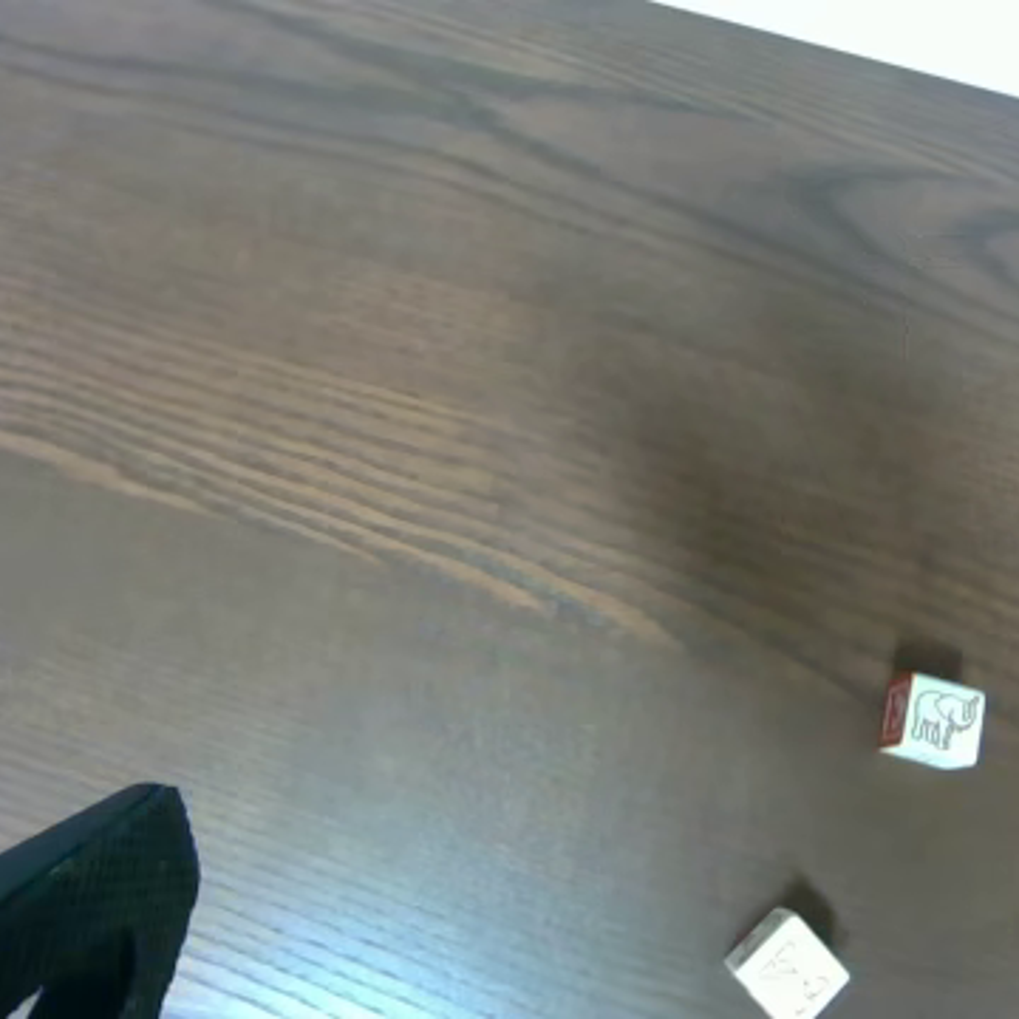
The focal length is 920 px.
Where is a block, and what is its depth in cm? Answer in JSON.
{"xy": [929, 706], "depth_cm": 36.5}
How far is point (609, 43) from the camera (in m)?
0.502
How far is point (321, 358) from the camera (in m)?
0.431
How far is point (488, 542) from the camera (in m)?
0.407
